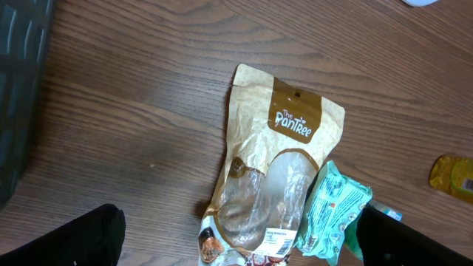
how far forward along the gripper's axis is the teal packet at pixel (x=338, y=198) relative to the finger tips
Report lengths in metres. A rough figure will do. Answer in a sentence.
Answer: Looking down the gripper's axis, the fingertips are behind the teal packet at pixel (x=338, y=198) by 0.16 metres.
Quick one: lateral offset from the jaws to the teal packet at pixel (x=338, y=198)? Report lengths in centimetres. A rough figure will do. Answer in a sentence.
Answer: Seen from the wrist camera, the teal packet at pixel (x=338, y=198) is offset from the fingertips by 13 centimetres to the right.
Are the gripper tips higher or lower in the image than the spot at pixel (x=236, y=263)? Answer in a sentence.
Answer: The gripper tips are higher in the image.
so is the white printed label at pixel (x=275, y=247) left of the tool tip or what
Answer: No
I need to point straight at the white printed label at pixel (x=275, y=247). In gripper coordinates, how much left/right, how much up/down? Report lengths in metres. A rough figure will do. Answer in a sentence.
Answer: The sideways and vertical offset from the gripper's axis to the white printed label at pixel (x=275, y=247) is 0.04 metres to the right and 0.16 metres down.
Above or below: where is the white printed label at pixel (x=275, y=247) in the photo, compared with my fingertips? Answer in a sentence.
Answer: In the photo, the white printed label at pixel (x=275, y=247) is below the fingertips.
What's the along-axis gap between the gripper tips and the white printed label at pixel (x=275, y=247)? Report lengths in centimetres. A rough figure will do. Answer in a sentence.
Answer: The forward offset of the white printed label at pixel (x=275, y=247) from the gripper's fingertips along the gripper's pointing direction is 12 centimetres.
